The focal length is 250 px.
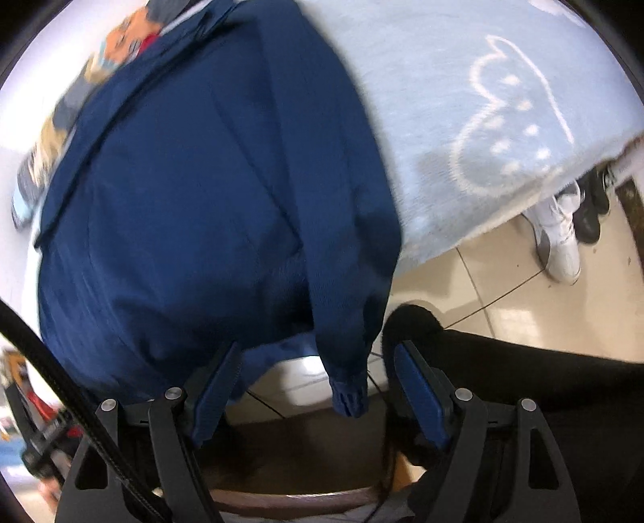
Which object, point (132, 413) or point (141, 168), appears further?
point (141, 168)

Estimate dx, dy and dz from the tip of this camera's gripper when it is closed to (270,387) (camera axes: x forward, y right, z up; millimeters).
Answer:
(303, -92, -175)

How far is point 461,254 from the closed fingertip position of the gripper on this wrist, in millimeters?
407

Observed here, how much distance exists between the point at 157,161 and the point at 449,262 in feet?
1.500

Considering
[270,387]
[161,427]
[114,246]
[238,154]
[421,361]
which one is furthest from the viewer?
[270,387]

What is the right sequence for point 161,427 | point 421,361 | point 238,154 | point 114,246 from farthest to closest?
1. point 114,246
2. point 238,154
3. point 421,361
4. point 161,427

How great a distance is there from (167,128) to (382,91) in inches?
5.53

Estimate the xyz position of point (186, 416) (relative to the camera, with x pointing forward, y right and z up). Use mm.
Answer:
(62, -42, -45)

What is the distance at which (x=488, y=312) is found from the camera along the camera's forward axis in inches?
15.62

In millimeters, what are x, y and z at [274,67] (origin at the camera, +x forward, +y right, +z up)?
(97, -23, 114)

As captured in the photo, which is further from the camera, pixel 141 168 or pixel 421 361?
pixel 141 168

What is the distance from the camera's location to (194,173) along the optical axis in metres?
0.117

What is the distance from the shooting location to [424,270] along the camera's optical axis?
425 millimetres

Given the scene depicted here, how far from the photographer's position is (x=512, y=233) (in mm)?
391

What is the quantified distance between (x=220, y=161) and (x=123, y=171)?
0.108 metres

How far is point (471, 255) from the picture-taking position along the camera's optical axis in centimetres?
41.3

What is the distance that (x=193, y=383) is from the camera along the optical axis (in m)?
0.076

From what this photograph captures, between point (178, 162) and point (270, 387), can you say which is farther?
point (270, 387)

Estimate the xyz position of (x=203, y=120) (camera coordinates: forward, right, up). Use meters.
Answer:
(0.116, -0.069, 0.094)

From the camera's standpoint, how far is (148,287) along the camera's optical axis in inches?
5.49

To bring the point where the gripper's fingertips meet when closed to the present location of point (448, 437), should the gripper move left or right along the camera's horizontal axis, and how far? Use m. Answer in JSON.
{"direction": "right", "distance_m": 0.038}

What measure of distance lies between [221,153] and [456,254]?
432 millimetres

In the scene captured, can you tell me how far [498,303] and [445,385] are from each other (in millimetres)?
446

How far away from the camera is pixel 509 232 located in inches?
15.49

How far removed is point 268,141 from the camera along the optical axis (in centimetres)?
11.0

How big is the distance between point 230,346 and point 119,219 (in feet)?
0.436

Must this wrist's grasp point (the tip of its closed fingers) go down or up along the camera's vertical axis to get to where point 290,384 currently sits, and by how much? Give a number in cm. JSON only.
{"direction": "down", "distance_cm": 16.3}
